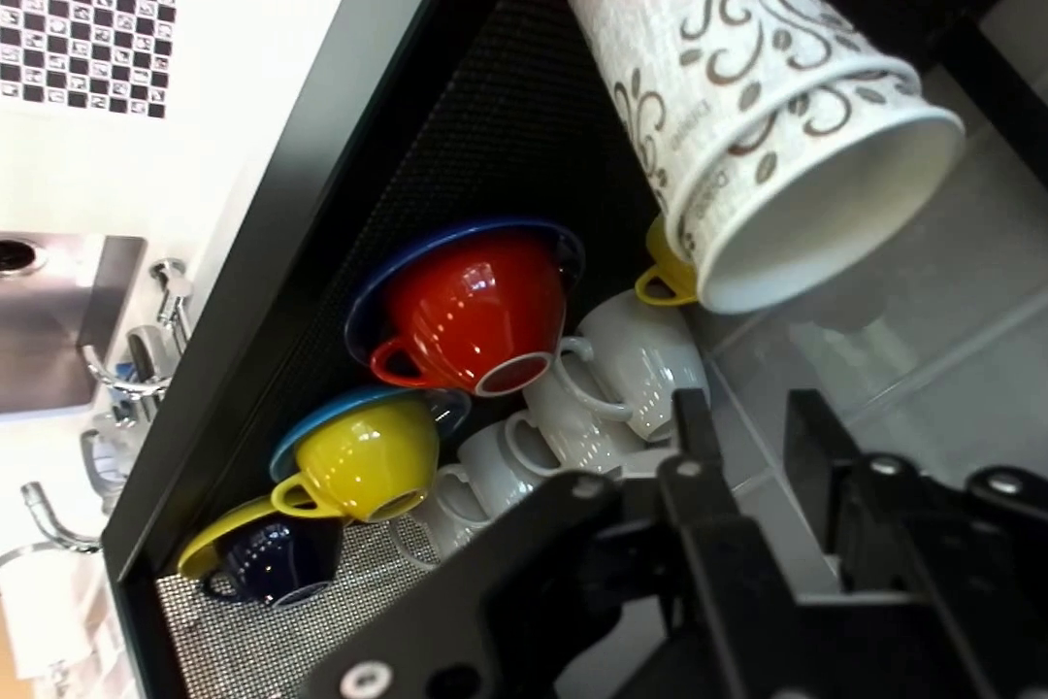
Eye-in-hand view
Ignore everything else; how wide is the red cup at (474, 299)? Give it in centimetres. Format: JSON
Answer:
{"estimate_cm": 9.0}
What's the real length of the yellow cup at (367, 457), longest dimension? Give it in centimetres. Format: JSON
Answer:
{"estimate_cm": 10.9}
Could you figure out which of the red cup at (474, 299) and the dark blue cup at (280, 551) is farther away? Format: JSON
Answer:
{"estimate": "dark blue cup"}
